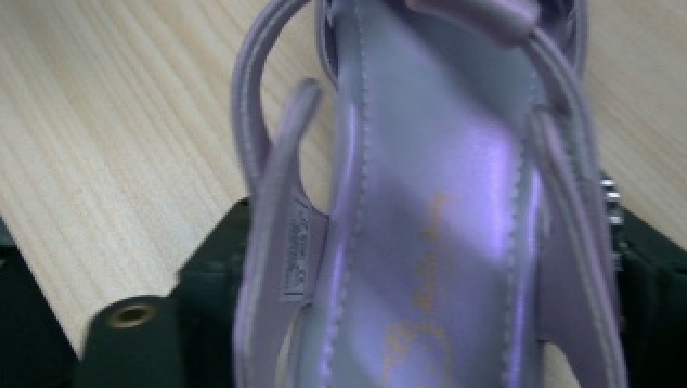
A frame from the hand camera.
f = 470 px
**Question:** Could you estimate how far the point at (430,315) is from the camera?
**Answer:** 104 mm

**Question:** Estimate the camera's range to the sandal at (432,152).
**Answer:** 111 mm

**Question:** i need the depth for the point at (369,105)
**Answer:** 107 mm

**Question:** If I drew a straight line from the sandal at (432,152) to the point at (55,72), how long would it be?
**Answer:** 118 mm

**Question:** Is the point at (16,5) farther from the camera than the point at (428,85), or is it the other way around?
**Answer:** the point at (16,5)

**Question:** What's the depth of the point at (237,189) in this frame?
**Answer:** 131 mm

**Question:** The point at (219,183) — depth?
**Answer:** 132 mm

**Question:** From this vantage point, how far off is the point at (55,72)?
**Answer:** 150 mm

